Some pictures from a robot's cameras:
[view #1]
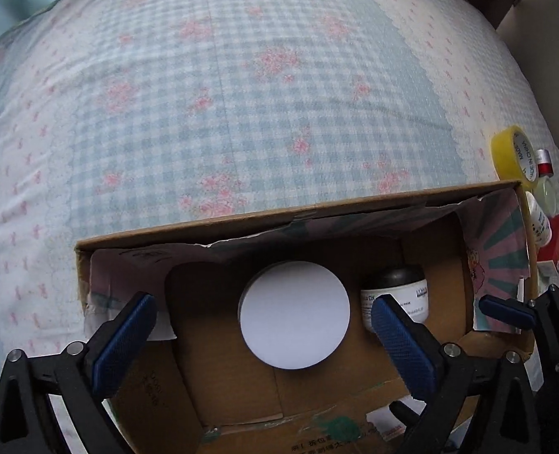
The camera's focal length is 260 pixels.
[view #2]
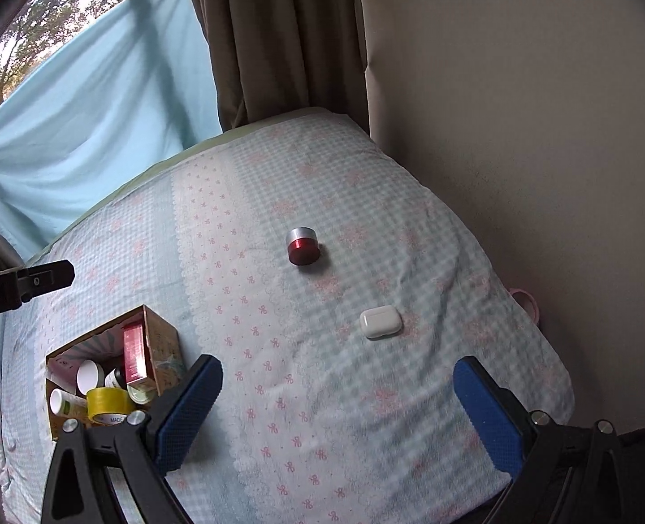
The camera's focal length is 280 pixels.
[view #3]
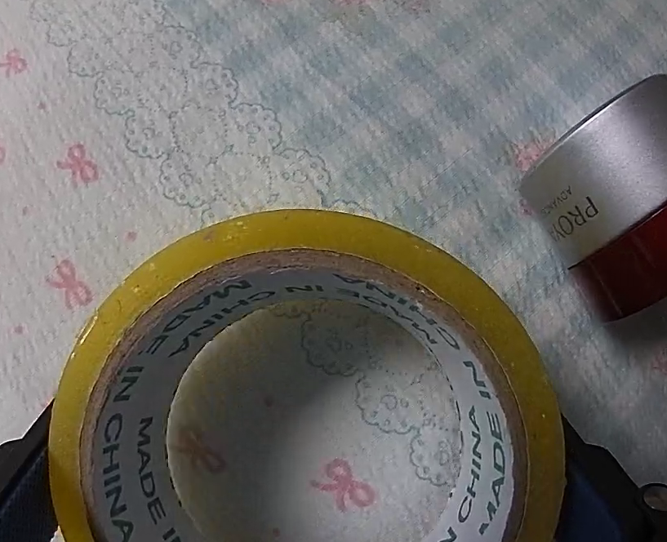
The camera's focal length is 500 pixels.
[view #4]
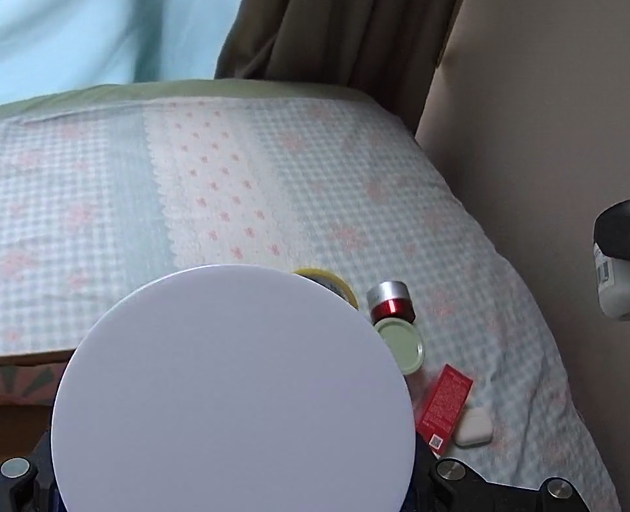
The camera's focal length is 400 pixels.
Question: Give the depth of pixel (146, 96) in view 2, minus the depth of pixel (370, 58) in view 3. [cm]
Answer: 56.5 cm.

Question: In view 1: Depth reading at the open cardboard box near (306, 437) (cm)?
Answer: Approx. 14.3 cm.

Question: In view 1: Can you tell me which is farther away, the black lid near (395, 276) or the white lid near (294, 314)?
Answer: The black lid.

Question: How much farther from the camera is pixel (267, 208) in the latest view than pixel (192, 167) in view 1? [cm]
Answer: 35.9 cm.

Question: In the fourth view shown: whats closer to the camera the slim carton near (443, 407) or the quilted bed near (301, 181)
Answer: The slim carton.

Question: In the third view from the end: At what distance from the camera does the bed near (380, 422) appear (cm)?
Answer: Approx. 31.7 cm.

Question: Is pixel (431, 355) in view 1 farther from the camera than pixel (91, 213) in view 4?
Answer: No.

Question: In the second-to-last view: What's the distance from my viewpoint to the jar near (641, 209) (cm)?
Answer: Approx. 9.3 cm.

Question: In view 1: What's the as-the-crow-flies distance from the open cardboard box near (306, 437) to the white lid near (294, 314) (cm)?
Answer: Approx. 10.8 cm.

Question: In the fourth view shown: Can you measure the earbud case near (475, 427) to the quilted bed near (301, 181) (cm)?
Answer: Approx. 42.7 cm.

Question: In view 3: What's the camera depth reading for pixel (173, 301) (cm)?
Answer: Approx. 8.7 cm.

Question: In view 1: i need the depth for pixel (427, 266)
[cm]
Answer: Approx. 22.1 cm.

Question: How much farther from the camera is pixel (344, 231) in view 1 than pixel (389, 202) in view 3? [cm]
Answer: 3.7 cm.

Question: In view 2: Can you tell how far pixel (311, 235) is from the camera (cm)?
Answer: Approx. 46.3 cm.

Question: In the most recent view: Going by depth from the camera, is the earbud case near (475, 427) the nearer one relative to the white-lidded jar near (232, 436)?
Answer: No.

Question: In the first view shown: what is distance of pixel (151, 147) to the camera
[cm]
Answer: Approx. 20.0 cm.

